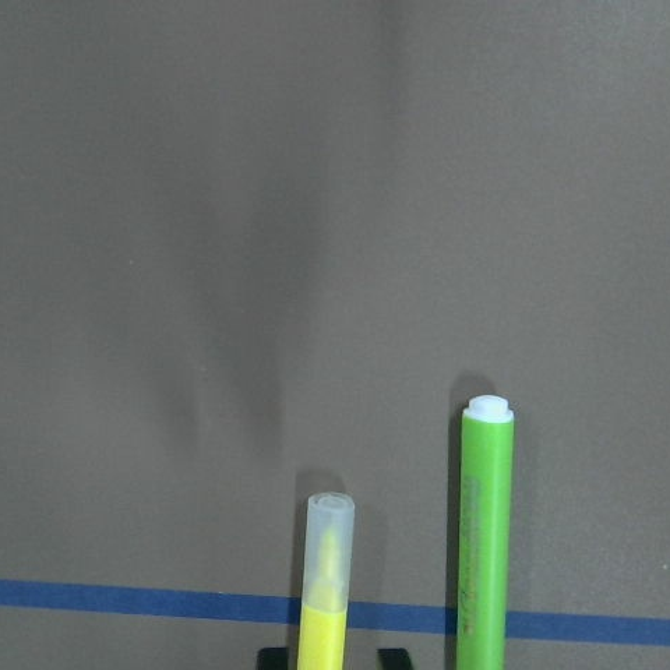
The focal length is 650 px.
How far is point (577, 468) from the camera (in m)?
0.21
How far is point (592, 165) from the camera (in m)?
0.20
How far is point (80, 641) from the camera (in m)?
0.23
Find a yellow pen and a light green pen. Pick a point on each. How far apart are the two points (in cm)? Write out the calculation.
Yellow pen: pixel (331, 510), depth: about 21.3 cm
Light green pen: pixel (486, 452), depth: about 20.2 cm
Difference across the image: about 5.2 cm
Depth difference = 21.3 - 20.2 = 1.1 cm
Total distance = sqrt(difference across the image^2 + depth difference^2) = sqrt(5.2^2 + 1.1^2) = 5.3 cm
